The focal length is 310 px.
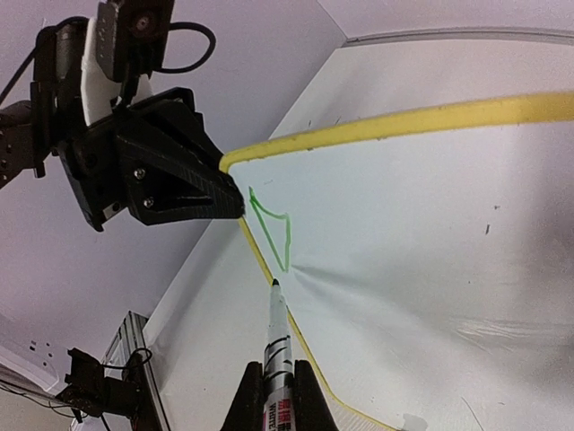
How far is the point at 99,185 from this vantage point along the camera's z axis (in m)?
0.165

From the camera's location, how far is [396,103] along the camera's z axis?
0.374 m

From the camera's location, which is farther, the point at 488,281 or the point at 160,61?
the point at 160,61

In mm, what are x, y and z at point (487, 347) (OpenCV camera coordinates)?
(73, 46, 85)

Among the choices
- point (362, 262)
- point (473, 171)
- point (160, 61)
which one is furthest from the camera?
point (160, 61)

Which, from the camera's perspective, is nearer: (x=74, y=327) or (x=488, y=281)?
(x=488, y=281)

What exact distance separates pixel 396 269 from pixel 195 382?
0.387m

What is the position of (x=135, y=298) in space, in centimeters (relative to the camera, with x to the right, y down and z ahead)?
(-29.1, 16.6, 56.5)

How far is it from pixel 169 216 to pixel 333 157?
11.8 cm

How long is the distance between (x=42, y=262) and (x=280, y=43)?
0.613m

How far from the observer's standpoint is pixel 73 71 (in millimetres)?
176

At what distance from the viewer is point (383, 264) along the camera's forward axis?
0.343ft

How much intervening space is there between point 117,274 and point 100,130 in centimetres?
46.6

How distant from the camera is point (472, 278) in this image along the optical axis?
79 millimetres

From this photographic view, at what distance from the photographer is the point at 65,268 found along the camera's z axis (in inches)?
18.68

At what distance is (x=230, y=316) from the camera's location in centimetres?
40.0

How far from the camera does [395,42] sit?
1.456ft

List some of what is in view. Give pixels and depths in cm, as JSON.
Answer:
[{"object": "whiteboard marker", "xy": [279, 346], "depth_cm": 10.0}]
